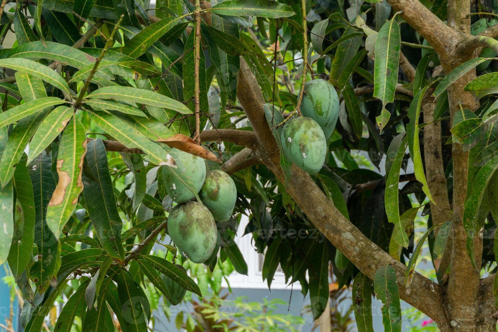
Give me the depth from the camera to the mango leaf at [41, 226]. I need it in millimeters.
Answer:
1320 mm
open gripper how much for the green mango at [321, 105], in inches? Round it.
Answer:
3 in
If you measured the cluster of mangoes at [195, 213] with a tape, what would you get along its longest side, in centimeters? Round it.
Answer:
16 cm
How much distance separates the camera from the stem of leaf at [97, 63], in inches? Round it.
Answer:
43 in
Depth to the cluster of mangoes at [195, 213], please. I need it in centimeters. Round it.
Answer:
113 cm
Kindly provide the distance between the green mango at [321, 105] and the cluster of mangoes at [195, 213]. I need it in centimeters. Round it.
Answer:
32 cm
